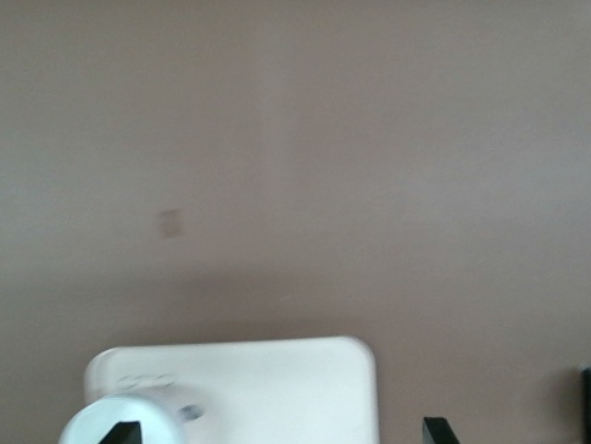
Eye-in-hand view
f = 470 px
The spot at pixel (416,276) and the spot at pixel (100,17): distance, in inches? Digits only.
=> 17.0
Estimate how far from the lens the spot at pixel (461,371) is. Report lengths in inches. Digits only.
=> 19.3
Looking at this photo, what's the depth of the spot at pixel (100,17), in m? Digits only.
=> 0.519
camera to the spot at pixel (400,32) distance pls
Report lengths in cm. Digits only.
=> 49.8
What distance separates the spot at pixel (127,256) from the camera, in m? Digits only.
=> 0.515
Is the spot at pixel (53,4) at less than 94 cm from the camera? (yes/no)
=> Yes
